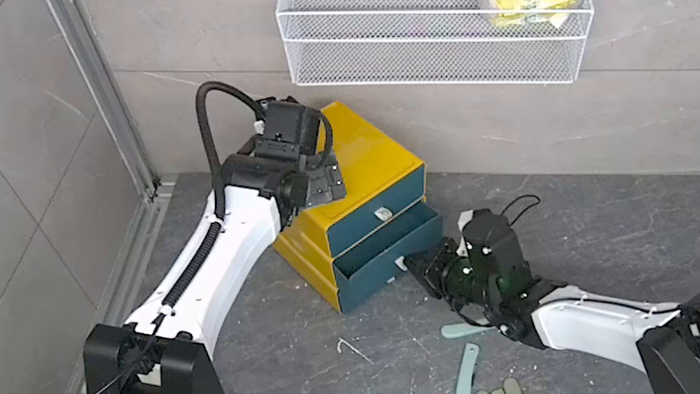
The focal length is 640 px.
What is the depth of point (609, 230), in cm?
115.7
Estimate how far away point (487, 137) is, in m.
1.200
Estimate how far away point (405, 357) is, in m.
0.991
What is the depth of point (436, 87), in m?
1.108
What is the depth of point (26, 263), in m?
0.899
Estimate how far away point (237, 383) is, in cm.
96.5
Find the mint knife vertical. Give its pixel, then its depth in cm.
(465, 377), 96.0 cm
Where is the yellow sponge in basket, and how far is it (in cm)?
(514, 4), 86.5 cm
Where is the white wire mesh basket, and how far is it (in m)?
(480, 25), 0.912 m
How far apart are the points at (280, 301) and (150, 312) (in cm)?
54.7
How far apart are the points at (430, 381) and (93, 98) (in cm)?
73.5
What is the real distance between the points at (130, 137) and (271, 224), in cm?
68.1
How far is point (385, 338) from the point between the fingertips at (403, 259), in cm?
13.6
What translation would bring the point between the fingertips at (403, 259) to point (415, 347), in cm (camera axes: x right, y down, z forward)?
1.8, 13.9, 3.7
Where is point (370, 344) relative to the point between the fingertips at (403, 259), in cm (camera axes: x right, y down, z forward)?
-5.2, 13.4, 3.8
